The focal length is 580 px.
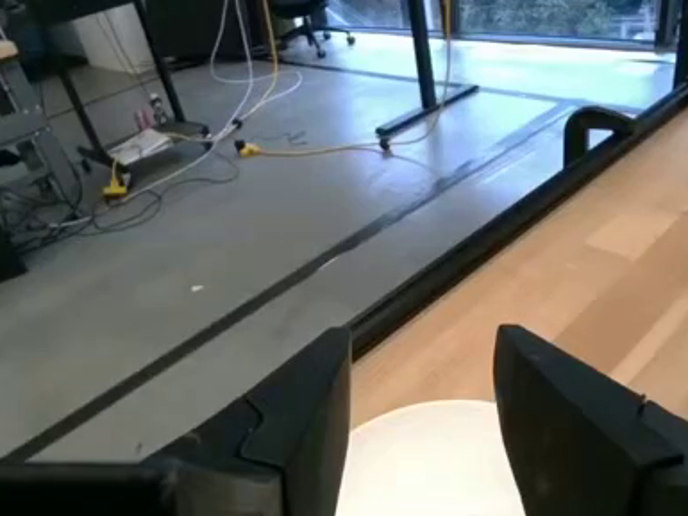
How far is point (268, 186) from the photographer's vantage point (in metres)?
2.798

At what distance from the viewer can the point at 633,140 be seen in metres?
0.618

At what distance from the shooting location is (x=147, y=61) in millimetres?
4315

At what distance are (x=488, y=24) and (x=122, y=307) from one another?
2.972 m

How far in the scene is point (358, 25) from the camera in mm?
4639

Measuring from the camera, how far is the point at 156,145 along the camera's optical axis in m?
3.199

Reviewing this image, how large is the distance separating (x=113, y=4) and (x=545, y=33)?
8.226ft

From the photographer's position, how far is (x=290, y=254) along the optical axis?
224.0cm

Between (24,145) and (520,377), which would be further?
(24,145)

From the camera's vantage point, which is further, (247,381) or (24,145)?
(24,145)

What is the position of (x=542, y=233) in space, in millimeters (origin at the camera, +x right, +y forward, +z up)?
(181, 520, 23)

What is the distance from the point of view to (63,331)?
2.106 meters

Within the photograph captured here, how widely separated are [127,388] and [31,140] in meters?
1.558

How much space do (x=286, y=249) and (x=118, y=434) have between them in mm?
930

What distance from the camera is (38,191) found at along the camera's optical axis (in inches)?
121.34

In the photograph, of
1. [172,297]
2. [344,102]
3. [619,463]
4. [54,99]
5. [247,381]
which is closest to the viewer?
[619,463]

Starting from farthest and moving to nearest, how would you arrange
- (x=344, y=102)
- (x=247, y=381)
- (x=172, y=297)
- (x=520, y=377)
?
(x=344, y=102) → (x=172, y=297) → (x=247, y=381) → (x=520, y=377)

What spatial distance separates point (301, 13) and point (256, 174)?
2.154 meters

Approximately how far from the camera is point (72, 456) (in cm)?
159.3

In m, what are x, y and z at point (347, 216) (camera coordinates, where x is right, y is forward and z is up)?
(0.018, 2.400, 0.169)

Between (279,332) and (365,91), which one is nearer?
(279,332)

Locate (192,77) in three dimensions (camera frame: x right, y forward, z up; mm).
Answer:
(-1210, 4679, 1444)

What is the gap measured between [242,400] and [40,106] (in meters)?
3.106
